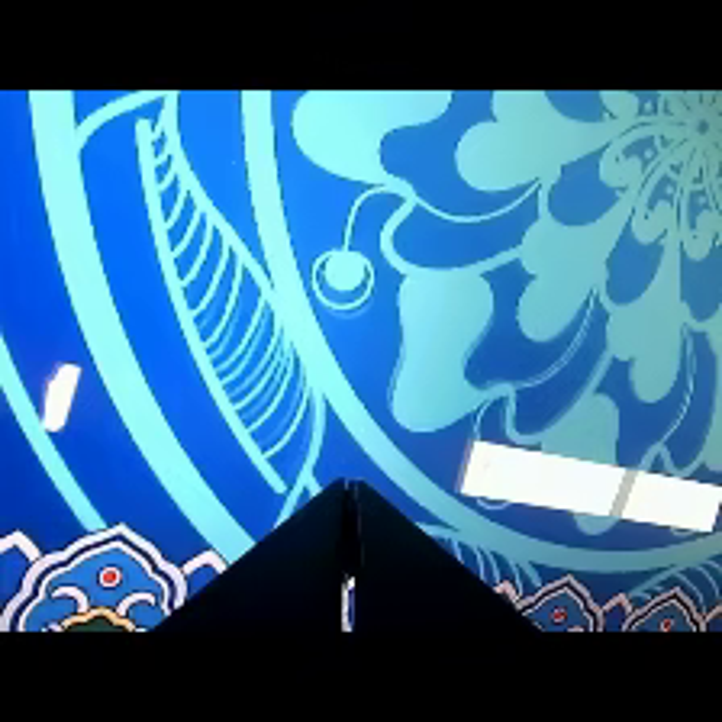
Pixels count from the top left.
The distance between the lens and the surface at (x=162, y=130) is 39.8 centimeters.
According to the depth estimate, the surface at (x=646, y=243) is 51.2 centimeters from the camera.
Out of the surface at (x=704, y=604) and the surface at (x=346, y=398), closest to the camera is the surface at (x=346, y=398).
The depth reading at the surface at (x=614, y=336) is 51.7 centimeters.
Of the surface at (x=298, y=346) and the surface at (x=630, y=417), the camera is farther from the surface at (x=630, y=417).
